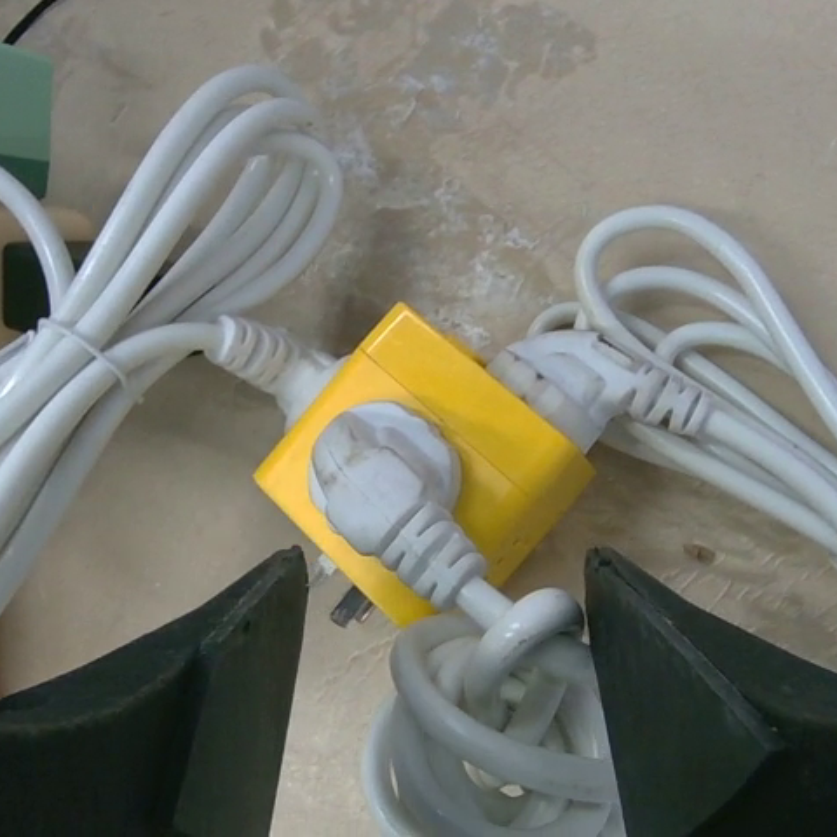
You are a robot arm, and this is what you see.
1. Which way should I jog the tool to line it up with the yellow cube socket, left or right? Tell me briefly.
I'd say right.
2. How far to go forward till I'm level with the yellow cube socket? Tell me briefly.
Looks like 0.028 m.
